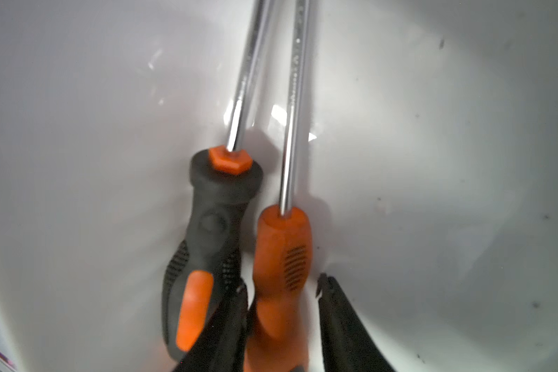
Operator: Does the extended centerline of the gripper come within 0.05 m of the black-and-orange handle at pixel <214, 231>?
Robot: yes
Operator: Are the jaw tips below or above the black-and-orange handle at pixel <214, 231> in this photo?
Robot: below
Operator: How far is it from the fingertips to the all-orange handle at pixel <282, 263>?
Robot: around 2.0 cm
